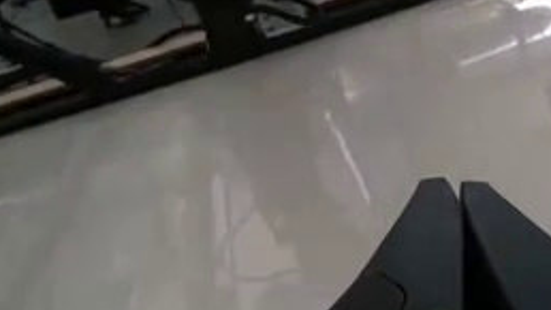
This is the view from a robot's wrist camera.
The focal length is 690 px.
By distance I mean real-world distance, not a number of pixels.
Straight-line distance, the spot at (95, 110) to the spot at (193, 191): 27 cm.
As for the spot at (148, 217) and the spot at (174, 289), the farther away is the spot at (148, 217).
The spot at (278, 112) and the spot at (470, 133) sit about 19 cm from each other.
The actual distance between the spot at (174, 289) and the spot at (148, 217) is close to 10 cm.
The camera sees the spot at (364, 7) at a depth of 74 cm.
